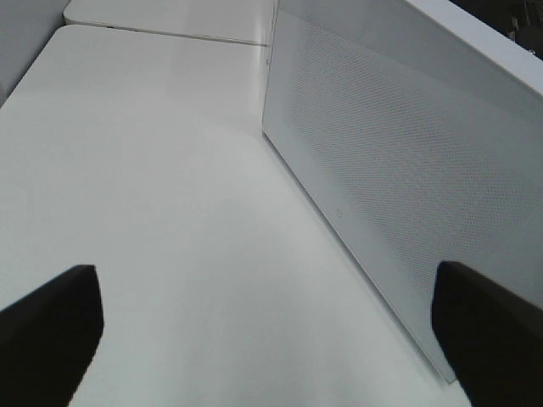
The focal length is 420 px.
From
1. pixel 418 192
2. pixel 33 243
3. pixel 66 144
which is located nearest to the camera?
pixel 418 192

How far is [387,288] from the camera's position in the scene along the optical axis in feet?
1.26

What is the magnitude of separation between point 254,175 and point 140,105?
0.19m

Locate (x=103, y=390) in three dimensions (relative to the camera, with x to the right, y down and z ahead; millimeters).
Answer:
(-126, 155, 318)

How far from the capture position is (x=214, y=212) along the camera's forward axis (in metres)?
0.44

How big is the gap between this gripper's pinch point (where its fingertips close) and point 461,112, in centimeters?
20.0

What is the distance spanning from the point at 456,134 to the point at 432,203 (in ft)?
0.19

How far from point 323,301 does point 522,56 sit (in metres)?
0.25

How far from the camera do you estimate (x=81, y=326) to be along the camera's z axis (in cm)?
10.8

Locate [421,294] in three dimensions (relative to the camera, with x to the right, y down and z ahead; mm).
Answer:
(123, 90, 344)

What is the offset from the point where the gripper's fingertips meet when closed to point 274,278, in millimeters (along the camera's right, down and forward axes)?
(4, 57, 277)

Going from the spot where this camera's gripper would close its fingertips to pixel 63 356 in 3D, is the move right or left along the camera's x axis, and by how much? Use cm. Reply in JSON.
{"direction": "left", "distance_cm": 4.9}

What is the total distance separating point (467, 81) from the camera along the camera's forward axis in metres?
0.25

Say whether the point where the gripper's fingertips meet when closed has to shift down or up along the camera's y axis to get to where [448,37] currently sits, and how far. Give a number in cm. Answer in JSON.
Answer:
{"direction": "up", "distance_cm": 12.1}

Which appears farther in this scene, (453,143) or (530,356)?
(453,143)

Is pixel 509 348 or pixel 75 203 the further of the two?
pixel 75 203

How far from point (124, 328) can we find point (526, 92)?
0.33 meters

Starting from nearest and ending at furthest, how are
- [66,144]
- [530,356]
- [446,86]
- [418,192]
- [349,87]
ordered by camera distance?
[530,356], [446,86], [418,192], [349,87], [66,144]

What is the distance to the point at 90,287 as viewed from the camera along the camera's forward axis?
0.371 ft

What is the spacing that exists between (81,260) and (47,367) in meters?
0.32

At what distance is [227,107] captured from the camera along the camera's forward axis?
0.56m

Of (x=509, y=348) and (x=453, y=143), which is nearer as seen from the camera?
(x=509, y=348)

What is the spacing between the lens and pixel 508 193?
0.25 metres

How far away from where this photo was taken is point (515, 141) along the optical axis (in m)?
0.23

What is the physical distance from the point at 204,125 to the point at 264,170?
107mm

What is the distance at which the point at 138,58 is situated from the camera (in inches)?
24.33

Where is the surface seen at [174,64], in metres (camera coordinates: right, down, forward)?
(-0.141, -0.178, 0.619)
